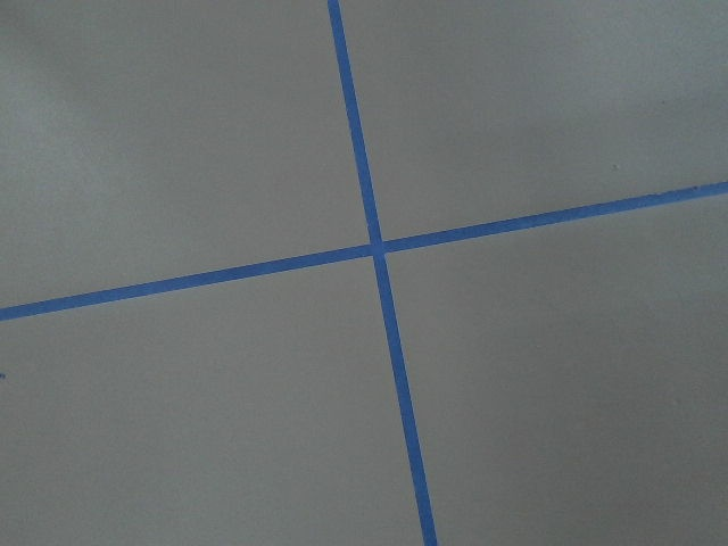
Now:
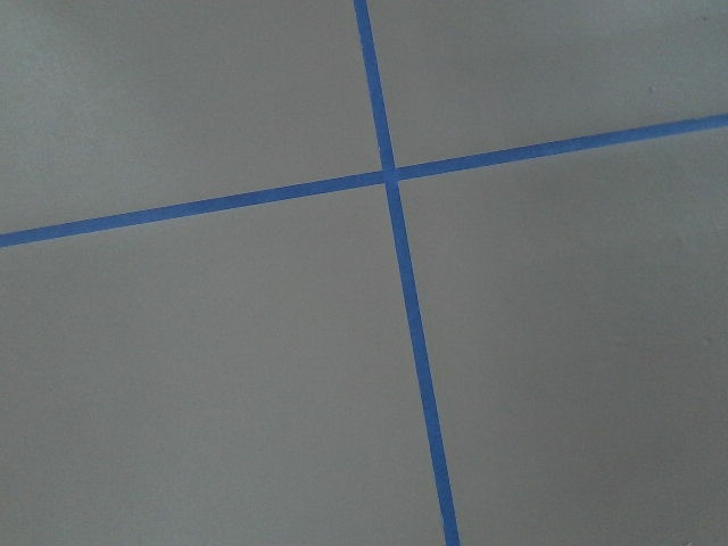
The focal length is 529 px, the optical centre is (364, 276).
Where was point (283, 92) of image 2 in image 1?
[278, 173]
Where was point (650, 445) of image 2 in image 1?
[626, 502]
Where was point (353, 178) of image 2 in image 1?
[343, 251]
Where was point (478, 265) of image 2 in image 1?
[460, 332]
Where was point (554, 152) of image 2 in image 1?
[528, 226]
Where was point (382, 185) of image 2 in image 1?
[370, 258]
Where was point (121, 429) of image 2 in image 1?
[123, 492]
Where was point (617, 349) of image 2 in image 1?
[592, 410]
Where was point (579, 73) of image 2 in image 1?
[549, 153]
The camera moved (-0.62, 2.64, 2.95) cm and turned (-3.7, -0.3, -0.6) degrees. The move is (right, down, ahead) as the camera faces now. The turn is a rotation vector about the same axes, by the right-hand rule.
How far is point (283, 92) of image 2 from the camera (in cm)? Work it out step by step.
Match in image 1: (278, 173)
Lens distortion: small
Without the rotation = (278, 173) rotated by (3.7, 0.3, 0.6) degrees = (281, 136)
Shift in y = 136 − 92 = 44 px
Pixels from centre = 136 − 276 = -140 px
Depth = (focal length × move down − pixels from centre × move ahead) / shift = (529 × 2.64 − (-140) × 2.95) / 44 = (1396.56 − (-413)) / 44 = 1809.56 / 44 = 41.1 cm
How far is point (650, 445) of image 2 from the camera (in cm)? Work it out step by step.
Match in image 1: (626, 502)
Lens distortion: small
Without the rotation = (626, 502) rotated by (3.7, 0.3, 0.6) degrees = (621, 466)
Shift in x = 621 − 650 = -29 px
Pixels from centre = 621 − 364 = 257 px
Depth = (focal length × move right − pixels from centre × move ahead) / shift = (529 × (-0.62) − 257 × 2.95) / (-29) = (-327.98 − 758.15) / (-29) = -1086.13 / (-29) = 37.5 cm
